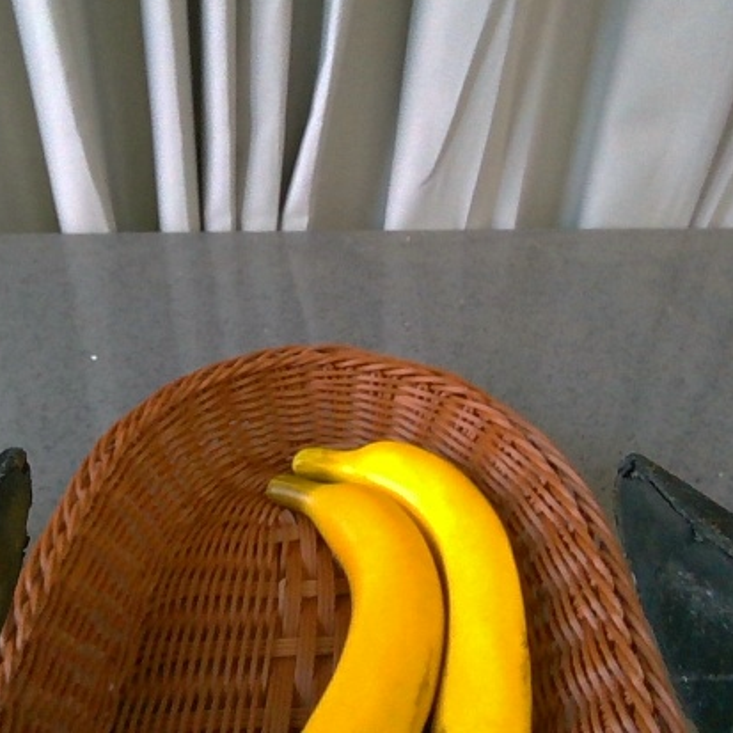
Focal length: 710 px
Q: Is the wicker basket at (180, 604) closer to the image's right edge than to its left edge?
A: No
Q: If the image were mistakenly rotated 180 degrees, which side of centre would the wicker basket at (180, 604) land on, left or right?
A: Right
